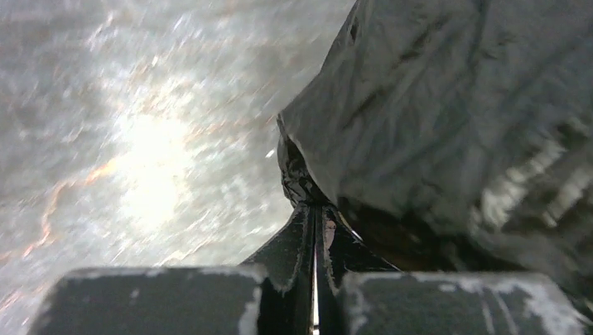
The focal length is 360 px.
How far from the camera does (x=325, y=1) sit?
27.0cm

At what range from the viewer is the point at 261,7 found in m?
0.263

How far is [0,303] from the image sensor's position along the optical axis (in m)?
0.273

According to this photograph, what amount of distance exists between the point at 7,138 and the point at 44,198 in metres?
0.046

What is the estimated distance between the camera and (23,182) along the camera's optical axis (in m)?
0.259

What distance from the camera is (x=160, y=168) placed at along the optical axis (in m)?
0.274

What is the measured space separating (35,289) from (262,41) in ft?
0.812

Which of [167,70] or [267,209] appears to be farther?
[267,209]

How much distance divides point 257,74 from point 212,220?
4.69 inches

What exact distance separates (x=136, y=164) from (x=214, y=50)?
101 mm

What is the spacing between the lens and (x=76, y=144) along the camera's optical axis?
0.260m

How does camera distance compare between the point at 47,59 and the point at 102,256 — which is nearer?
the point at 47,59

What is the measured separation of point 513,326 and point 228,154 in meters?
0.262

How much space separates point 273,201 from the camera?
11.64 inches

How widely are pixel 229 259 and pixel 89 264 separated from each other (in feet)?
0.333

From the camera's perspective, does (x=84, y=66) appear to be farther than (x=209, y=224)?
No

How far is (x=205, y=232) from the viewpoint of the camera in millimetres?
290

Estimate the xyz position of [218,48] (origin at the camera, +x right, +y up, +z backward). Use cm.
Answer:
(-5.7, 8.7, -26.4)

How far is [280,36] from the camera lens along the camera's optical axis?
10.63 inches

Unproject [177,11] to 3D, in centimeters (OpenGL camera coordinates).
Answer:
(-8.3, 11.0, -25.4)

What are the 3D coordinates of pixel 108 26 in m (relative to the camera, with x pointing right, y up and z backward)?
(-0.127, 0.096, -0.248)
